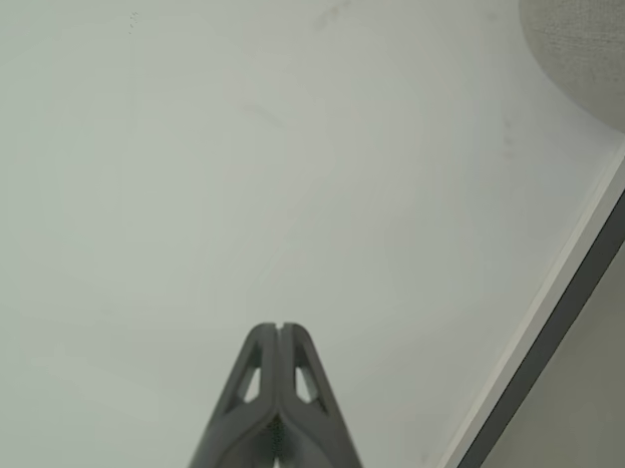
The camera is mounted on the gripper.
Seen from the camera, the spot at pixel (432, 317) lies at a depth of 63.3 cm.
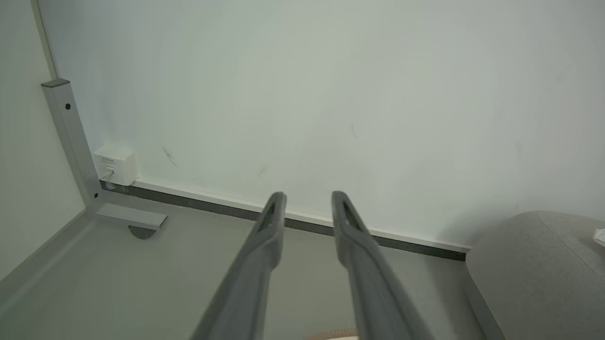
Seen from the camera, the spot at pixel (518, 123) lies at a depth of 52.9 cm.
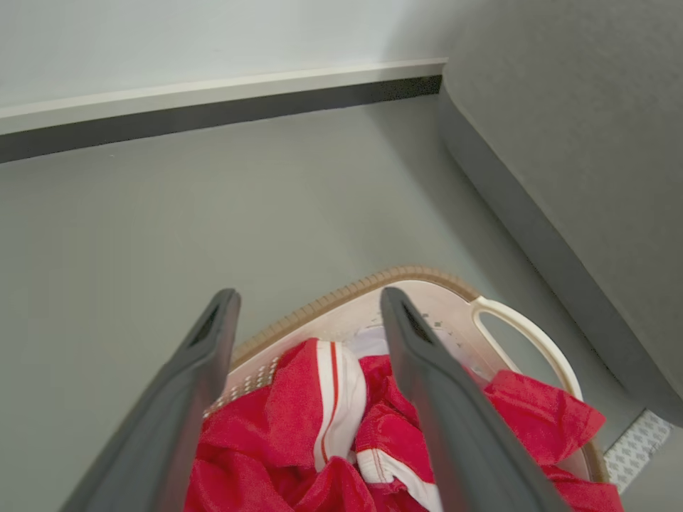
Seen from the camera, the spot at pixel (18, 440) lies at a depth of 25.5 cm.
